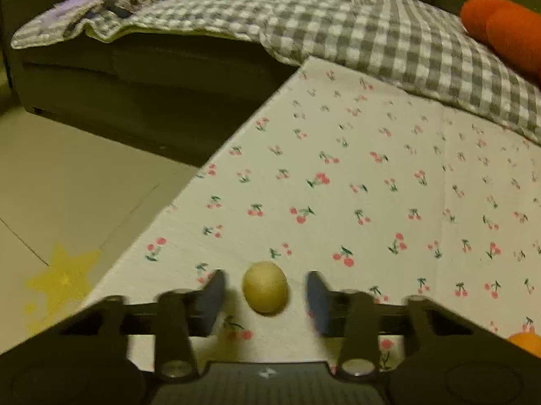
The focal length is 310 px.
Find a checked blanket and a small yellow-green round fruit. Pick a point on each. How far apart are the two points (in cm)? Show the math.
Checked blanket: pixel (415, 46), depth ≈ 33.2 cm
Small yellow-green round fruit: pixel (265, 281), depth ≈ 16.1 cm
Difference across the image ≈ 31.3 cm
Depth difference = 33.2 − 16.1 = 17.1 cm
Straight-line distance = √(difference across the image² + depth difference²) = √(31.3² + 17.1²) = 35.7 cm
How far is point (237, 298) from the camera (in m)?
0.173
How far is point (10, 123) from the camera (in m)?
0.932
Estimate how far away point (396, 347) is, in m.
0.149
